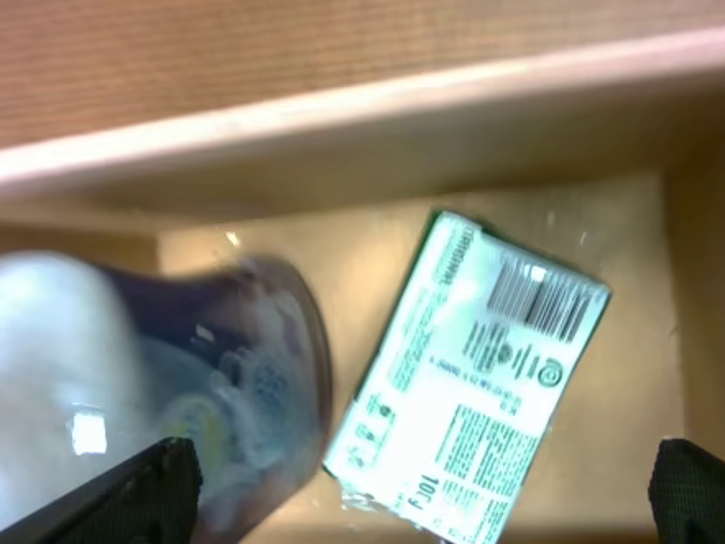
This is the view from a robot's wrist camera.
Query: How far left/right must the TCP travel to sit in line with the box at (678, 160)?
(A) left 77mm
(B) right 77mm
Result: (B) right 77mm
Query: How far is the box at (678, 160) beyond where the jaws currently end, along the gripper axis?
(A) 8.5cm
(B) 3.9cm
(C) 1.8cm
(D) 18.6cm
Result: (A) 8.5cm
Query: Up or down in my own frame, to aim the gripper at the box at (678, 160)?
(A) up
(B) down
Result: (A) up
